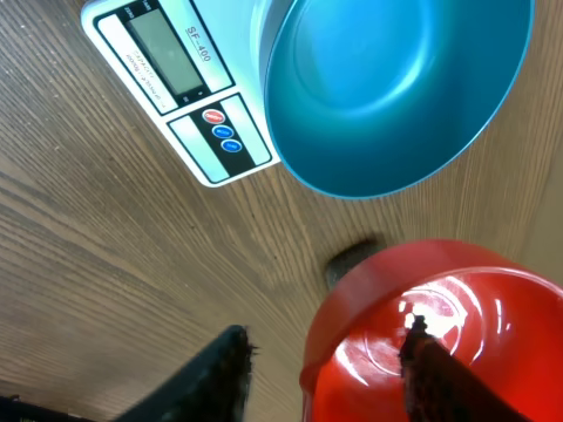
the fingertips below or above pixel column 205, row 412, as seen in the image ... above
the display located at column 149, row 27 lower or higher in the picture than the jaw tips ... higher
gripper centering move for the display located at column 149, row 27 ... 0.105 m left, 0.072 m up
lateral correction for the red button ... left
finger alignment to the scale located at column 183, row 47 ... 0.090 m left, 0.060 m up
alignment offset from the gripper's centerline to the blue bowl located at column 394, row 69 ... 0.047 m right, 0.043 m up
